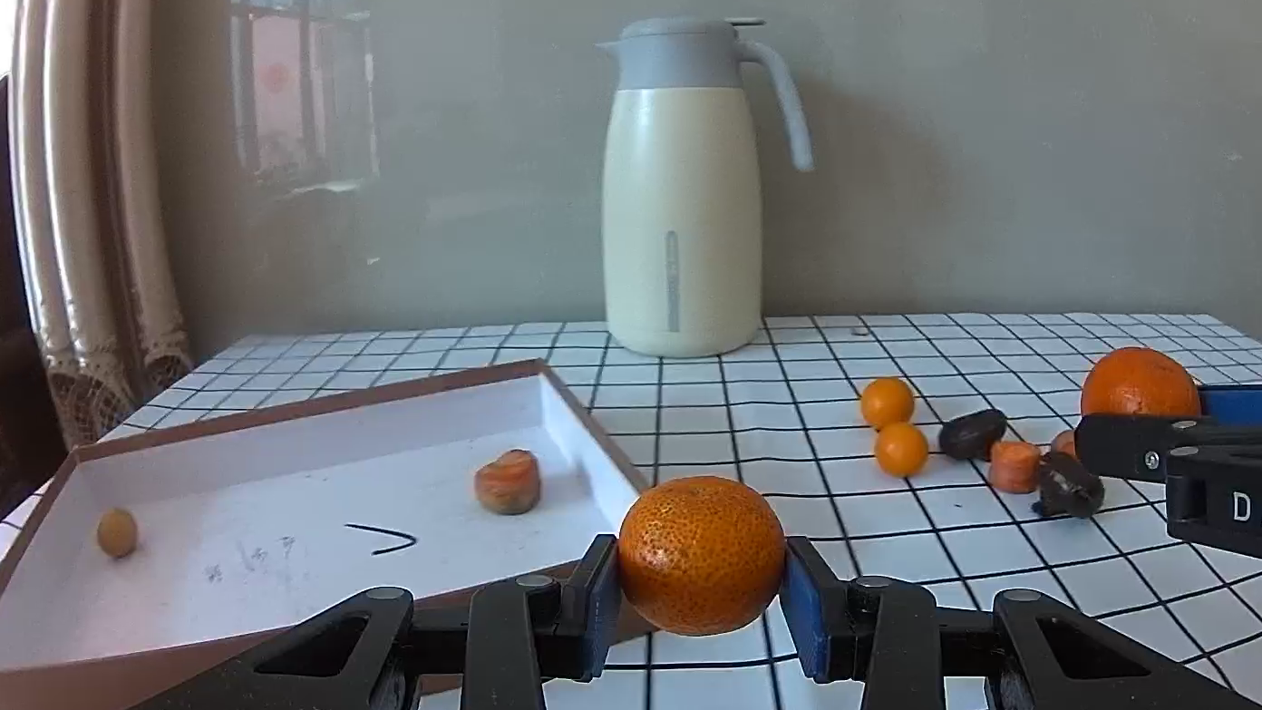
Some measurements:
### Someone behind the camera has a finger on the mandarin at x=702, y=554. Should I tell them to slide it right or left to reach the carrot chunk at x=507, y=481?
left

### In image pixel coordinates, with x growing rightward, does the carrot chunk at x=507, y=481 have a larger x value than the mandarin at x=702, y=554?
no

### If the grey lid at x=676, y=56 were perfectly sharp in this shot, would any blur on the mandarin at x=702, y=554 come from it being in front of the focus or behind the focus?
in front of the focus

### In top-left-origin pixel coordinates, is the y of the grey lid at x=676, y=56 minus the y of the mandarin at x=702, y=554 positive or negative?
negative

